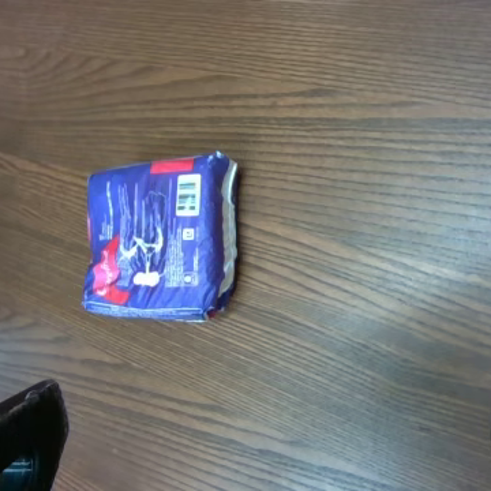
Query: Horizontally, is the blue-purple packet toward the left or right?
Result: Left.
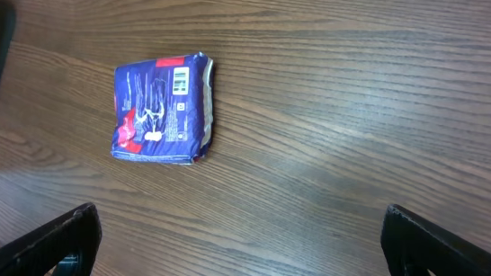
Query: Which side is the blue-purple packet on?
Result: Left.
